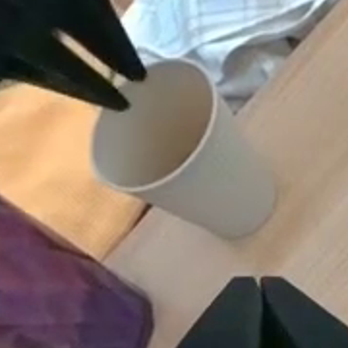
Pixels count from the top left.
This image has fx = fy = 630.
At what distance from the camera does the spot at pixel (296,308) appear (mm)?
~91 mm.
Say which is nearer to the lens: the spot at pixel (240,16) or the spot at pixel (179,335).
The spot at pixel (179,335).
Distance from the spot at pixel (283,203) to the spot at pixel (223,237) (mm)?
~44 mm.
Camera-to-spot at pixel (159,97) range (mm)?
~368 mm.
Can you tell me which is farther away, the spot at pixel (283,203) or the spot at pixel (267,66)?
The spot at pixel (267,66).
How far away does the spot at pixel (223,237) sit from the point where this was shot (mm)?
~404 mm.
